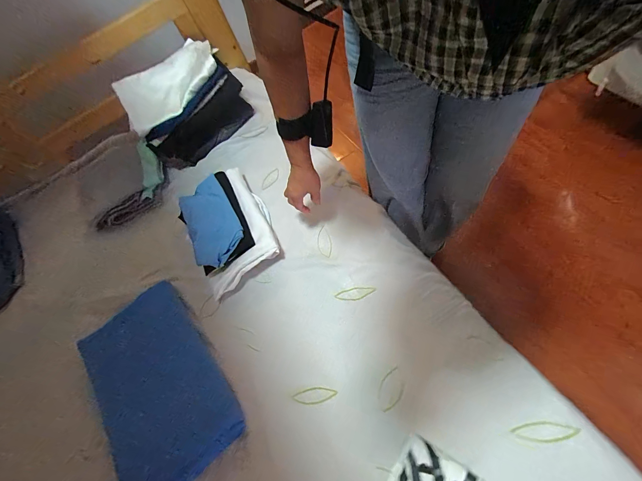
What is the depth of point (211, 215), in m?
0.644
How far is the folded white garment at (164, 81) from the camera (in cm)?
70.4
